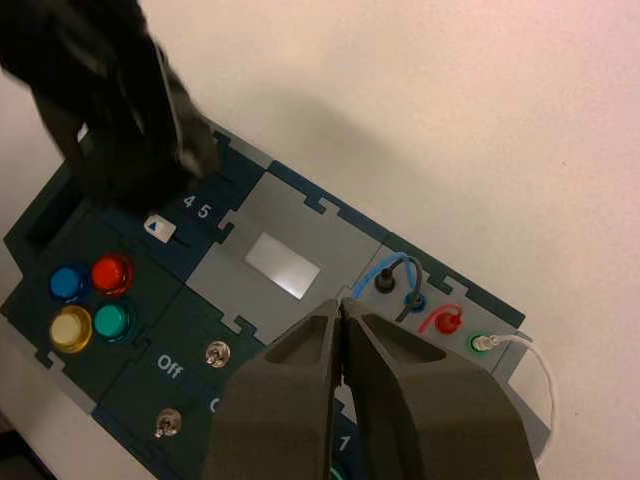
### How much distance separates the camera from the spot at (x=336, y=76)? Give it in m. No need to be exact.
0.41m from the camera.

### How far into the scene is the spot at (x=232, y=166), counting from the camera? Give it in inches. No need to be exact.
12in.

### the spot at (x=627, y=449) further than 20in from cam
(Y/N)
N

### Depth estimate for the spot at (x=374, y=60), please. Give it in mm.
412mm.

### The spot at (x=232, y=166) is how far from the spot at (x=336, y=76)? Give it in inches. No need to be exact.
My estimate is 7in.

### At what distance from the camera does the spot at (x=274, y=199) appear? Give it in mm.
Close to 300mm.

